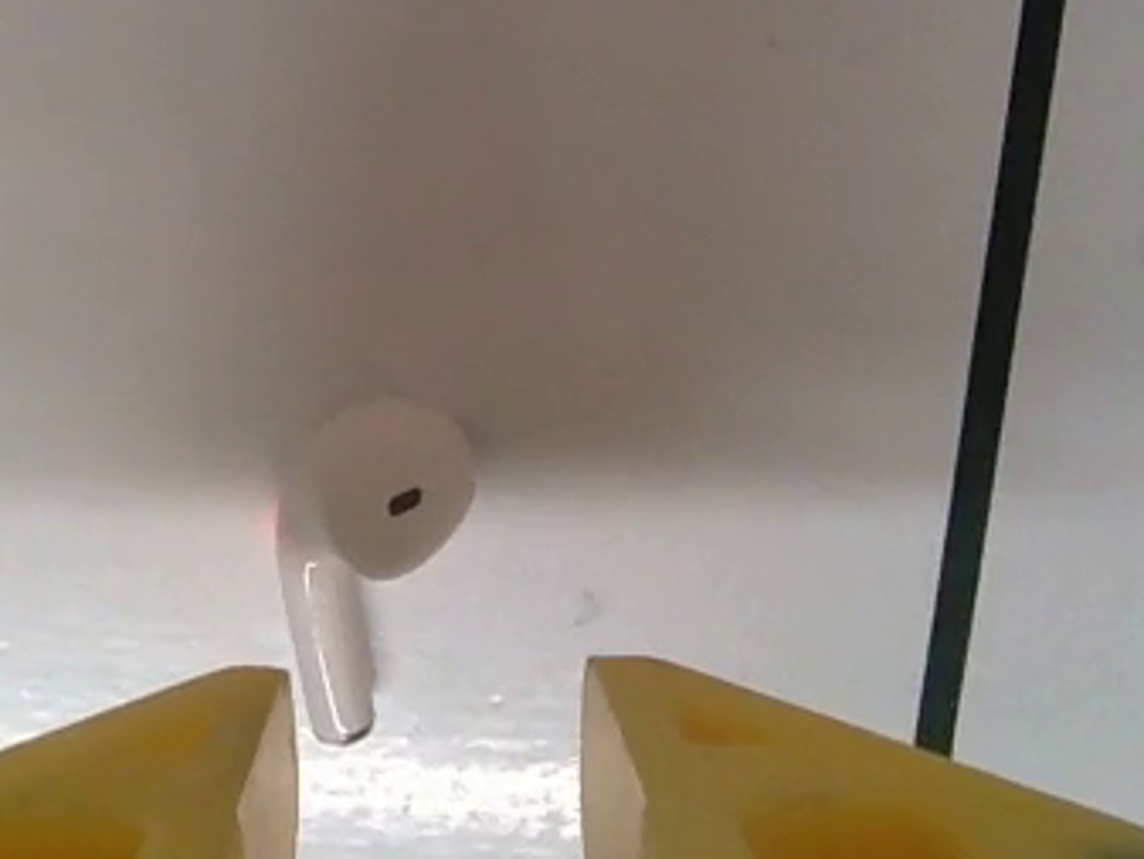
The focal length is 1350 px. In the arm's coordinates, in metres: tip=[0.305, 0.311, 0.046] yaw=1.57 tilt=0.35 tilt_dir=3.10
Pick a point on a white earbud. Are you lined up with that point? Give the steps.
White earbud: pixel (361, 551)
Spot straight below the gripper: (430, 559)
Gap right in the picture ≈ -0.007 m
Gap up in the picture ≈ 0.001 m
Picture right, in the arm's axes = (cos(yaw), sin(yaw)) = (cos(1.57), sin(1.57)) = (0.001, 1.000)
Picture up, in the arm's axes = (-sin(yaw), cos(yaw)) = (-1.000, 0.001)
Move = gap right × picture right + gap up × picture up = -0.007 × (0.001, 1.000) + 0.001 × (-1.000, 0.001) = (-0.001, -0.007) m
New position = tip + move = (0.305, 0.311) + (-0.001, -0.007) = (0.304, 0.304) m
Length of the move = √((-0.001)² + (-0.007)²) = 0.007 m
Lined up (within 0.02 m)? 0.007 < 0.02, so yes
